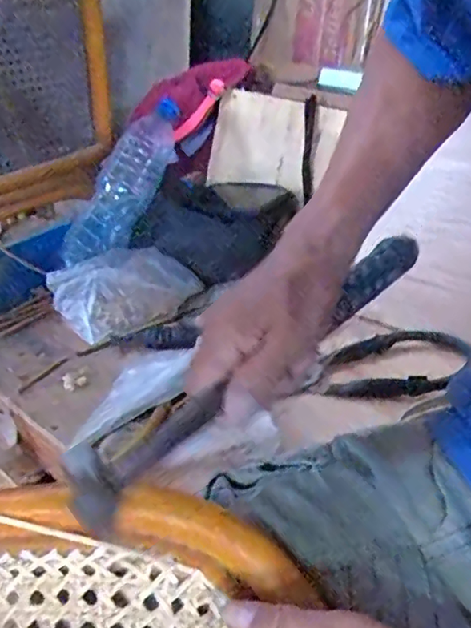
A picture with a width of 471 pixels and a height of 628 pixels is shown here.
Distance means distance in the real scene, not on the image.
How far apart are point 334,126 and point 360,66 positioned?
0.155m

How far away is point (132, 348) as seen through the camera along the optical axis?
635 millimetres

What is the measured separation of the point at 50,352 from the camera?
62.9cm

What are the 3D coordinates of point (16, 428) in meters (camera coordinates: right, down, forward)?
(-0.223, 0.116, 0.559)

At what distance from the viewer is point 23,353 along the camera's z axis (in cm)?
62.9

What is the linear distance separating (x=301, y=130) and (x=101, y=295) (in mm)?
351

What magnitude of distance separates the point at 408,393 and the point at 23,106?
0.789m

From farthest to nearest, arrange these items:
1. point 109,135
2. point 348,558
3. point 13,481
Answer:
point 109,135, point 13,481, point 348,558

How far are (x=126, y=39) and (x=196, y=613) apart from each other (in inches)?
37.54

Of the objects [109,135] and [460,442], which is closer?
[460,442]

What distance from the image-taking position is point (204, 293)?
2.342ft

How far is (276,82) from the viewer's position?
835 millimetres

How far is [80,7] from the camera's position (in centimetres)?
90.4

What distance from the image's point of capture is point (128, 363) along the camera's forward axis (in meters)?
0.605

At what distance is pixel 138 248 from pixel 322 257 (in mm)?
449

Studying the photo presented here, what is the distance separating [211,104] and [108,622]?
0.749 meters

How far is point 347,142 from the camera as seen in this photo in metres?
0.363

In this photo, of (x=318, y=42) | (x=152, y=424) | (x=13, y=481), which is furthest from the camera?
(x=318, y=42)

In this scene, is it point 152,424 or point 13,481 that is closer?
point 152,424

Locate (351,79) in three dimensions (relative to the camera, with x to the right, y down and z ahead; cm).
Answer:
(15.8, -32.0, 76.0)

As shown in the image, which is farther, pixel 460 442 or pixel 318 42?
pixel 318 42

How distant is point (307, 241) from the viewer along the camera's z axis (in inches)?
12.54

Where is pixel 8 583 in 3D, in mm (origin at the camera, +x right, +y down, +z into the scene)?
(-117, 139, 284)
